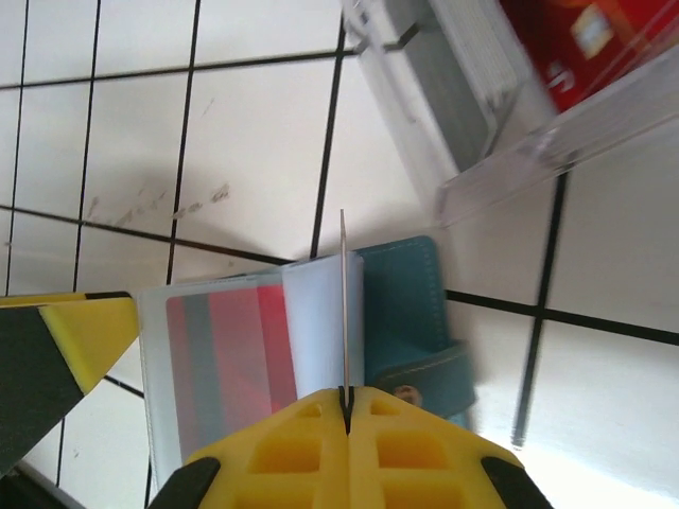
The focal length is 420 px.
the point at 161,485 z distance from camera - 0.253 meters
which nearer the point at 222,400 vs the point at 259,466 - The point at 259,466
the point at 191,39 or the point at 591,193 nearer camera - The point at 591,193
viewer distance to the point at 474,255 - 0.163 meters
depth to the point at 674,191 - 0.132 meters
